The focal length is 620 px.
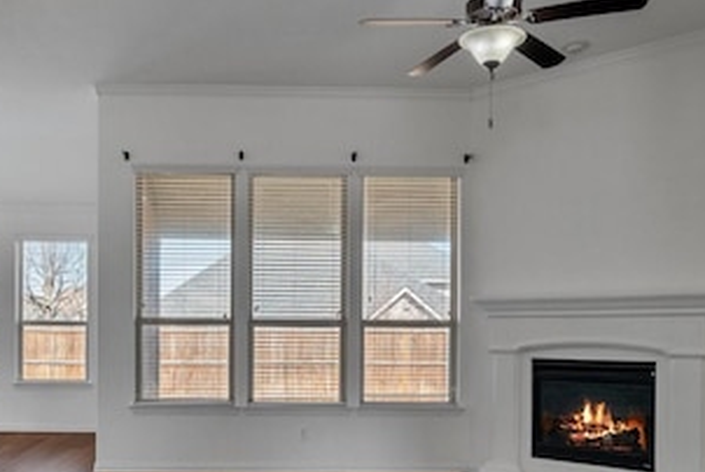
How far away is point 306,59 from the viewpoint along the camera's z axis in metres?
5.06

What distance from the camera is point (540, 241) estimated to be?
5420mm

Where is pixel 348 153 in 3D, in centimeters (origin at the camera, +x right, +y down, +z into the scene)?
(-7, -68, 567)

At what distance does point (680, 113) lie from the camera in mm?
5080

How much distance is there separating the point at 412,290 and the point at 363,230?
2.25ft

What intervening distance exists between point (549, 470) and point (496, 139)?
9.08 ft

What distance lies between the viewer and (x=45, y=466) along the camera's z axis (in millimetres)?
5169

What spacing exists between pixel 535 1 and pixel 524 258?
6.38 feet

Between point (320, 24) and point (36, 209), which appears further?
point (36, 209)

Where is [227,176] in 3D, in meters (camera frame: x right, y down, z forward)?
(-1.12, -0.50, 5.50)

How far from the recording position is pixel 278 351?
5.37 meters

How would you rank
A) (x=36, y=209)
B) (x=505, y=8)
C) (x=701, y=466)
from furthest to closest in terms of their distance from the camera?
(x=36, y=209) > (x=701, y=466) > (x=505, y=8)

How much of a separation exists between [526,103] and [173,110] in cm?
294

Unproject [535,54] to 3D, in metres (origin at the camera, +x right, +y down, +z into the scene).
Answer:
(0.92, -0.90, 3.63)

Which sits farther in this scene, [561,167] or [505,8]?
[561,167]

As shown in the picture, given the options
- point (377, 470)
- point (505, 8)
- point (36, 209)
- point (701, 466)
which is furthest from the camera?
point (36, 209)

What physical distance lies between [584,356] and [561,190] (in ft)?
4.38

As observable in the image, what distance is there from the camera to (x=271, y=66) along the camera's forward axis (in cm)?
517

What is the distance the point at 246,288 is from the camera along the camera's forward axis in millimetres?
5386

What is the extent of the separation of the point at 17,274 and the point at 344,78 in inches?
189

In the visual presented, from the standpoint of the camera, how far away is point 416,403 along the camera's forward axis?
214 inches

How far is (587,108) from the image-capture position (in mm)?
5397

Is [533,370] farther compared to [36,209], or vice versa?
[36,209]
